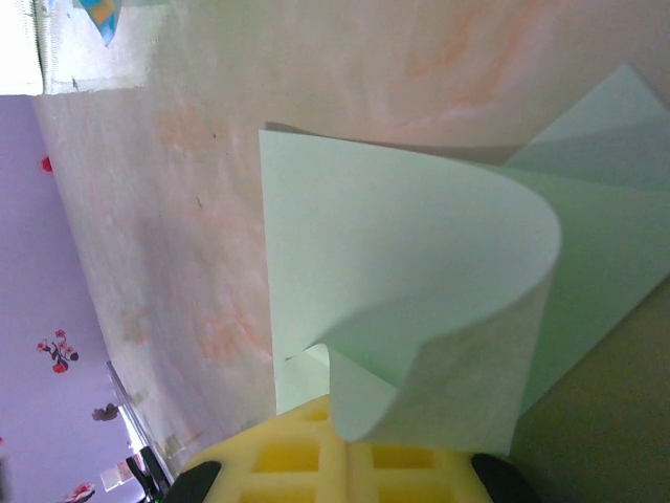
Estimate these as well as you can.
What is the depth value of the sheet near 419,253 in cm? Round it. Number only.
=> 7
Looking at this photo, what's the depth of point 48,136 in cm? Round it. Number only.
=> 43
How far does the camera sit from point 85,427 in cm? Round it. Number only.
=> 66
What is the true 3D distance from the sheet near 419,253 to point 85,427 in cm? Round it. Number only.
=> 78
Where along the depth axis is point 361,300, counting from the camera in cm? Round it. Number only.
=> 8
